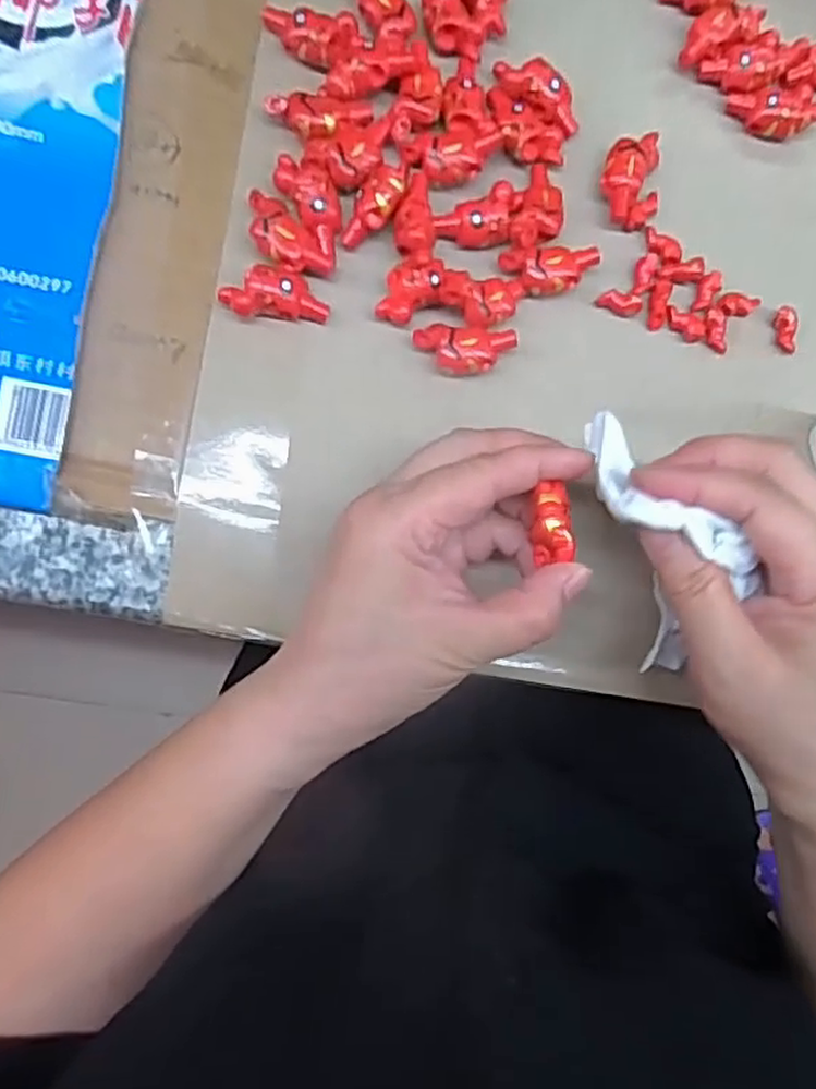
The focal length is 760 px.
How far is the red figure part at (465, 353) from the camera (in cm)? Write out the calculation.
Edges: (413, 340), (516, 347)
Real span ≈ 4.0 cm
Span in the image = √((516 − 413)² + (347 − 340)²) = 103 px
Distance = focal length × real span / span in the image = 760 × 4.0 / 103 = 29.5 cm
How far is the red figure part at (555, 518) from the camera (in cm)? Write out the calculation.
Edges: (543, 480), (556, 564)
Real span ≈ 2.9 cm
Span in the image = √((556 − 543)² + (564 − 480)²) = 85 px
Distance = focal length × real span / span in the image = 760 × 2.9 / 85 = 25.9 cm
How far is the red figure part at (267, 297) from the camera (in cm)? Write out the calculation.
Edges: (217, 297), (327, 304)
Real span ≈ 4.1 cm
Span in the image = √((327 − 217)² + (304 − 297)²) = 110 px
Distance = focal length × real span / span in the image = 760 × 4.1 / 110 = 28.3 cm
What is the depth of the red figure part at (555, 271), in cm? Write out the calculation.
Edges: (497, 264), (600, 256)
Real span ≈ 4.1 cm
Span in the image = √((600 − 497)² + (264 − 256)²) = 103 px
Distance = focal length × real span / span in the image = 760 × 4.1 / 103 = 30.3 cm
